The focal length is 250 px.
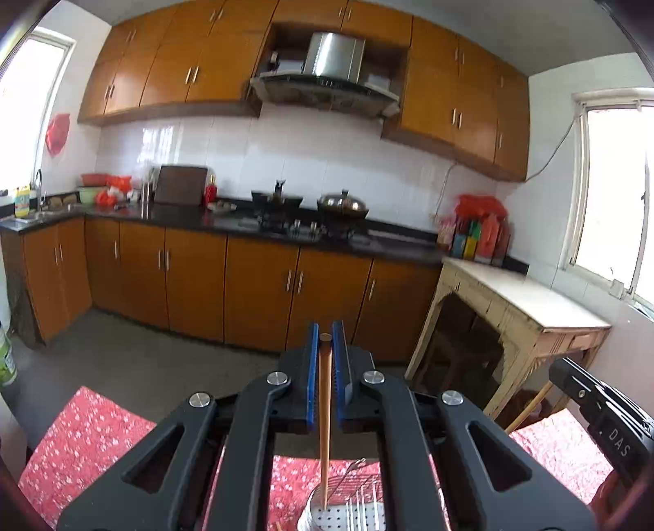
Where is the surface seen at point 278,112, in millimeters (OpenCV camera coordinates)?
(-333, -1054, 1493)

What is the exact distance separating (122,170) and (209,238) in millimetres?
1338

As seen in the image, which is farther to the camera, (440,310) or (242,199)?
(242,199)

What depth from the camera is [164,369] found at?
1036 millimetres

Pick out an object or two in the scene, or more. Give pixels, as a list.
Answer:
- wooden chopstick [325,417]

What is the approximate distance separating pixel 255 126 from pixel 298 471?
182.4cm

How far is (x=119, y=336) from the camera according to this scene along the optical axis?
111.6cm

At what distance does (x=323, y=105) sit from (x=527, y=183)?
157.2 cm

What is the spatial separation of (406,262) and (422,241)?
624mm

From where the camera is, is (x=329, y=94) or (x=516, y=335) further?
(x=329, y=94)

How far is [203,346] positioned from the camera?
1.33 meters

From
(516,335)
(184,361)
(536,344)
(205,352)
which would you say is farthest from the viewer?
(205,352)

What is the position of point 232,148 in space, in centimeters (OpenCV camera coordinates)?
(-65.3, -82.0, 154.0)

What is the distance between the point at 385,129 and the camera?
149.6 centimetres

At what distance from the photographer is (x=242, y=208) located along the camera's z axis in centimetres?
164.9

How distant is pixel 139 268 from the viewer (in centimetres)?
117.5

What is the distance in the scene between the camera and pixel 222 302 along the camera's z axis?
4.169 feet

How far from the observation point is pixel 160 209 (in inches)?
53.11
